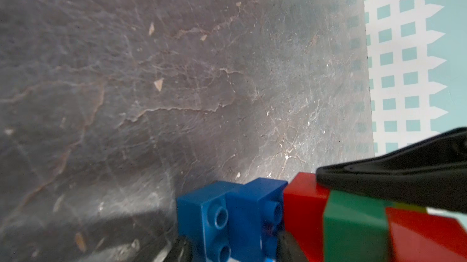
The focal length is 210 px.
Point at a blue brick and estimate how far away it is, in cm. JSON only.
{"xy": [255, 201], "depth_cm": 9.7}
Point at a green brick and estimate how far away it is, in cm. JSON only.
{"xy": [356, 227], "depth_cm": 7.5}
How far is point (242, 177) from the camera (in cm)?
14.7
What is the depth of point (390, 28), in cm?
58.5
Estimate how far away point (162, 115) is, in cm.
10.2
